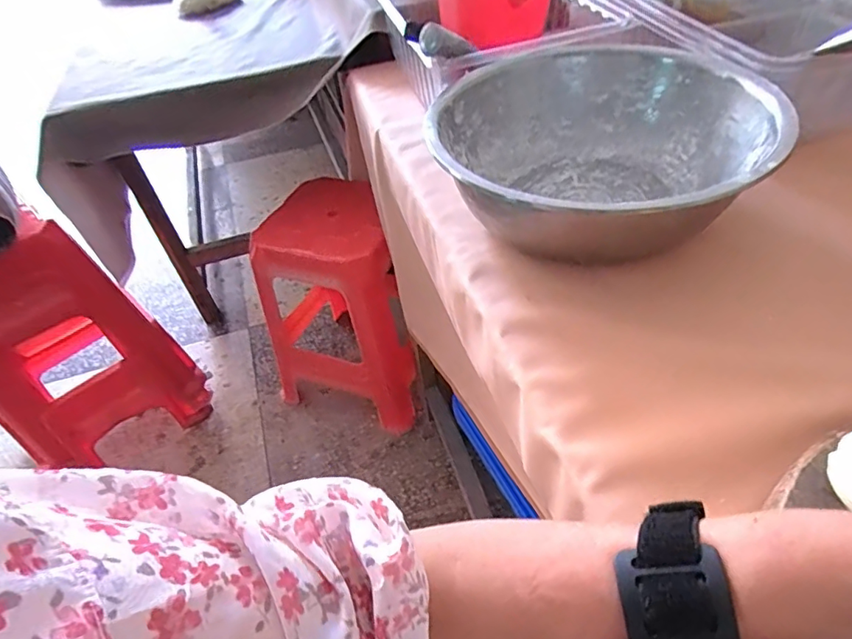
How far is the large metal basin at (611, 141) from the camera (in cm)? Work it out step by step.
Edges: (424, 141), (797, 141)
Real size: about 41.0 cm
Size in the image = 797 - 424 = 373 px
Focal length: about 520 px
Distance = focal length * real size / size in the image = 520 * 41.0 / 373 = 57.2 cm
